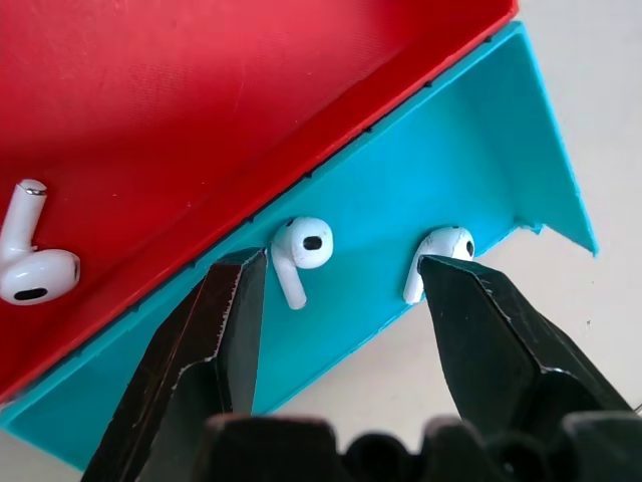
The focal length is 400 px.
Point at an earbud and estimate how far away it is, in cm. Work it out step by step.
Pixel: (302, 245)
Edges: (272, 246), (313, 268)
Size in the image = √((313 − 272)² + (268 − 246)²) = 47 px
Actual size ≈ 1.4 cm
Distance = focal length × actual size ÷ size in the image = 400 × 1.4 ÷ 47 = 11.9 cm
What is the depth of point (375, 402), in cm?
15.5
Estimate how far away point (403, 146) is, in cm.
12.0
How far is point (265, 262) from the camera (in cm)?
11.1
